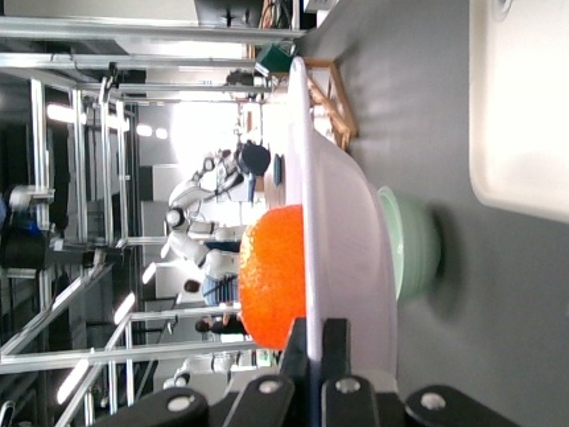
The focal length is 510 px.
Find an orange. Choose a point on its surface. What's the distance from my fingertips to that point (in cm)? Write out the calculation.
Where the fingertips would meet: at (310, 361), depth ≈ 16.4 cm
Orange: at (271, 275), depth ≈ 20.0 cm
Ahead = object depth − fingertip depth = 20.0 − 16.4 = 3.6 cm
Right of the fingertips ≈ -1.8 cm
Down from the fingertips ≈ -2.0 cm
Straight-line distance = √(ahead² + right² + down²) = √(3.6² + (-1.8)² + (-2.0)²) = 4.5 cm
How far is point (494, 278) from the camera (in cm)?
45.1
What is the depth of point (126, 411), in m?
0.111
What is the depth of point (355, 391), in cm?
11.7
